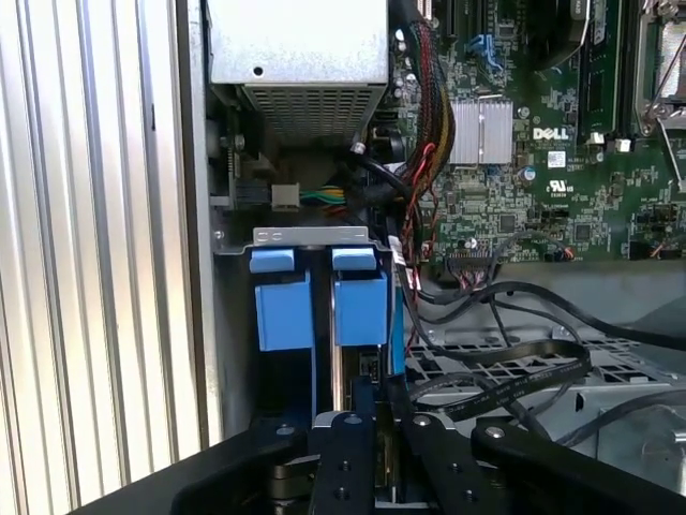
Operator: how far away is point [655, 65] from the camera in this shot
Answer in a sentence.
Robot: Relative to the camera, point [655, 65] sits at a depth of 30 cm.
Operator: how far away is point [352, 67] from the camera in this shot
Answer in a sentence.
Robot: Relative to the camera, point [352, 67] sits at a depth of 15 cm.
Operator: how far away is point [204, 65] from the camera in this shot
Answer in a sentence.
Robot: Relative to the camera, point [204, 65] sits at a depth of 15 cm.
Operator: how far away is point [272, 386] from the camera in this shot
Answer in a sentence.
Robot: Relative to the camera, point [272, 386] sits at a depth of 27 cm.
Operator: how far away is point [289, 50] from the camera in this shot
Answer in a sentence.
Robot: Relative to the camera, point [289, 50] sits at a depth of 15 cm.
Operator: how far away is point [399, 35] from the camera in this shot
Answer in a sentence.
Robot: Relative to the camera, point [399, 35] sits at a depth of 28 cm.
